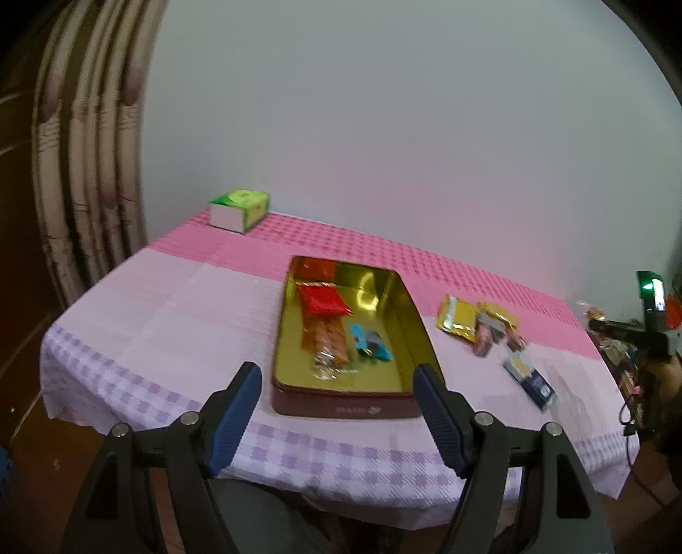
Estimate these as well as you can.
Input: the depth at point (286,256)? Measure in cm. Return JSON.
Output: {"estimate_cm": 49.3}
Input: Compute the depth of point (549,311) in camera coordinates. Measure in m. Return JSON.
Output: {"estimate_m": 0.567}
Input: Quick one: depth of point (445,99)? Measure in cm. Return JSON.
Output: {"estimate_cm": 44.8}
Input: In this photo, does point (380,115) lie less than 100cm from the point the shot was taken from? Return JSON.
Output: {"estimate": true}
